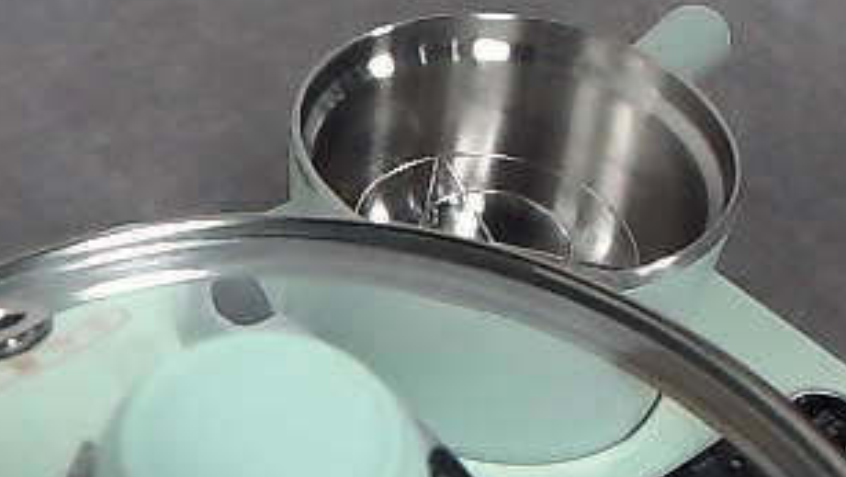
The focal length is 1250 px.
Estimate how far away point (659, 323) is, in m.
0.180
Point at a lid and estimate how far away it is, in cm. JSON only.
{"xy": [152, 376], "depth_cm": 11.8}
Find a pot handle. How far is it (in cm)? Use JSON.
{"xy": [693, 39], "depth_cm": 53.0}
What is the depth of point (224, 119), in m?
0.679
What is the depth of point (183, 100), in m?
0.694
